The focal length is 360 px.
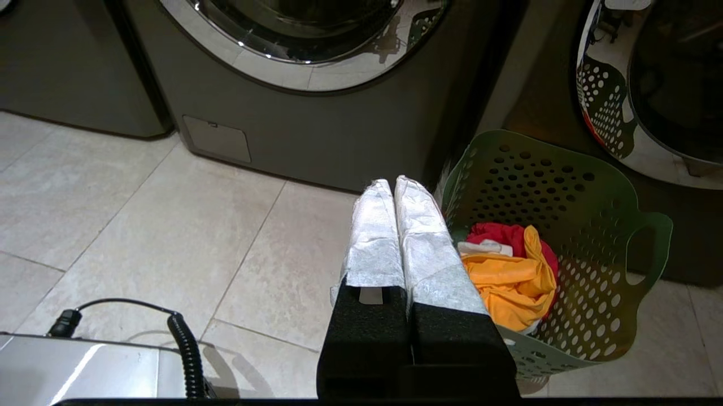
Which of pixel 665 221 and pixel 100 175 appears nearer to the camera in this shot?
pixel 665 221

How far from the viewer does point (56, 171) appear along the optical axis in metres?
0.959

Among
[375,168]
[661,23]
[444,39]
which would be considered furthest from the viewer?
[375,168]

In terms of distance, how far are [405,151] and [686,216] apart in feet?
1.859

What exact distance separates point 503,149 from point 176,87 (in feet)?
2.384

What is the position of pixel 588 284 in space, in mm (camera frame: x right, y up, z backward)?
(392, -140, -629)

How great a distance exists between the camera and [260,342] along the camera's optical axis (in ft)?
2.407

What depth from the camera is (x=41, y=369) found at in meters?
0.419

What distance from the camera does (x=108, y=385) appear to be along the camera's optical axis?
420 mm

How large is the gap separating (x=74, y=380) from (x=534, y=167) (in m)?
0.777

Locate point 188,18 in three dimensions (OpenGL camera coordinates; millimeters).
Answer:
(-323, 342, -671)

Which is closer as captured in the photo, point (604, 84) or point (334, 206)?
point (604, 84)

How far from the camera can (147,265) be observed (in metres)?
0.816

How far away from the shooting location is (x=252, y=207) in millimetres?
934

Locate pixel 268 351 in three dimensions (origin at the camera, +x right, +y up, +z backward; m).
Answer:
(-0.188, -0.294, -0.724)

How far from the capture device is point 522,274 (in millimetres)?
664

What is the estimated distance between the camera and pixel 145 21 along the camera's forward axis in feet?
2.342

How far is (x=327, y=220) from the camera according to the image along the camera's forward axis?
927mm

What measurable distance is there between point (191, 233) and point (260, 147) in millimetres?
265

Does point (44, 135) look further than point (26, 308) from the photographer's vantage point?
Yes

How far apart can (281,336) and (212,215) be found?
1.188 ft

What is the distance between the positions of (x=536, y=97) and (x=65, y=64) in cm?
104.5

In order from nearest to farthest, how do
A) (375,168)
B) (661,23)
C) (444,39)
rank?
1. (661,23)
2. (444,39)
3. (375,168)
